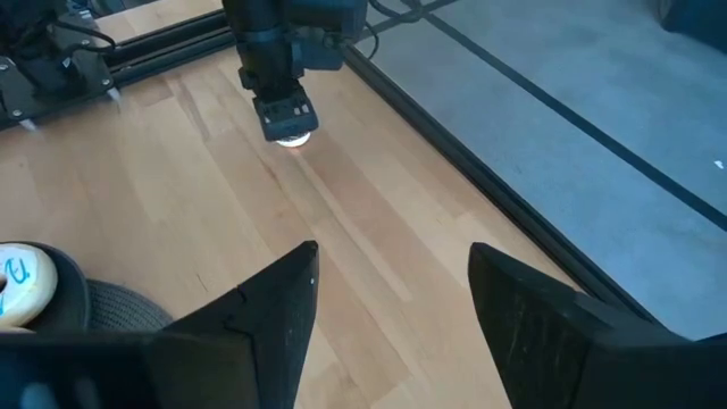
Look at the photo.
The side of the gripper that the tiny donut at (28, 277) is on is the left.
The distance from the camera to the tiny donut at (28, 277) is thirty-three centimetres.
